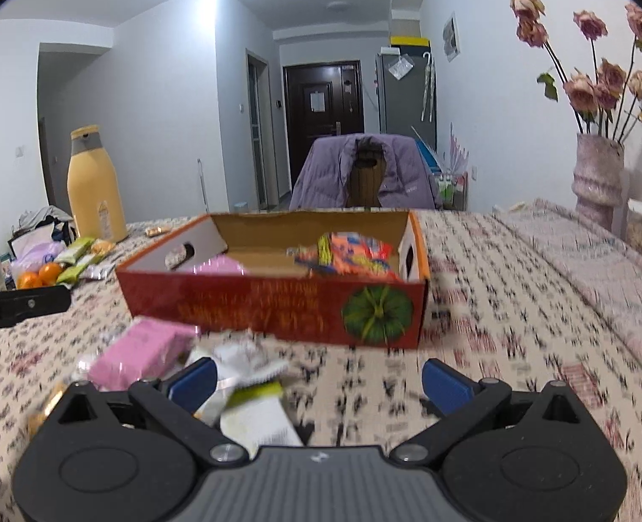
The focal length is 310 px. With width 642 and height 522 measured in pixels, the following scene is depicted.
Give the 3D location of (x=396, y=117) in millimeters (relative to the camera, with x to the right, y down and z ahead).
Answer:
(727, -1409, 2799)

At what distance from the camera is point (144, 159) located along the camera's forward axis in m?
2.768

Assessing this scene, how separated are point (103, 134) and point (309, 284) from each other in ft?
12.258

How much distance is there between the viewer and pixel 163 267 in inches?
14.83

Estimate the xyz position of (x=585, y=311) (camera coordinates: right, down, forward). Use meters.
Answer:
(0.324, 0.053, 0.281)

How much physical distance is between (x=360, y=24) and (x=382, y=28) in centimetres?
32.1

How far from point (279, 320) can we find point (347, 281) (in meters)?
0.075

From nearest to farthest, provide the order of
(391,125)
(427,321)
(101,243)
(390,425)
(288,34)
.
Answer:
(390,425) → (427,321) → (101,243) → (391,125) → (288,34)

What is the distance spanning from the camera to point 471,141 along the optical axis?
1.759 meters

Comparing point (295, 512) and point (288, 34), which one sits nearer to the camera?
point (295, 512)

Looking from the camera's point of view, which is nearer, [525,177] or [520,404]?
[520,404]

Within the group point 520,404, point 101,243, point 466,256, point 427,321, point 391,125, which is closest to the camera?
point 520,404

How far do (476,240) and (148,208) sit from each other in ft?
10.776

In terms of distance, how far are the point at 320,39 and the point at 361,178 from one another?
157.96 inches

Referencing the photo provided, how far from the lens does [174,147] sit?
269.7 centimetres

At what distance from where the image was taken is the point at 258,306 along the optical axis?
27.4 centimetres

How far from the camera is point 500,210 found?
1367 millimetres

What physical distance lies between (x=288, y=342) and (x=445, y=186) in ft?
6.055

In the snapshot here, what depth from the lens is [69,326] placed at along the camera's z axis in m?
0.322

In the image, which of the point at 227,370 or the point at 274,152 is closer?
the point at 227,370

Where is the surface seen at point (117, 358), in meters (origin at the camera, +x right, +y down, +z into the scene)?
(-0.161, 0.074, 0.203)

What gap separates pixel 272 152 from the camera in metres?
4.081

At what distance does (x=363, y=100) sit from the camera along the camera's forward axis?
4.273 m
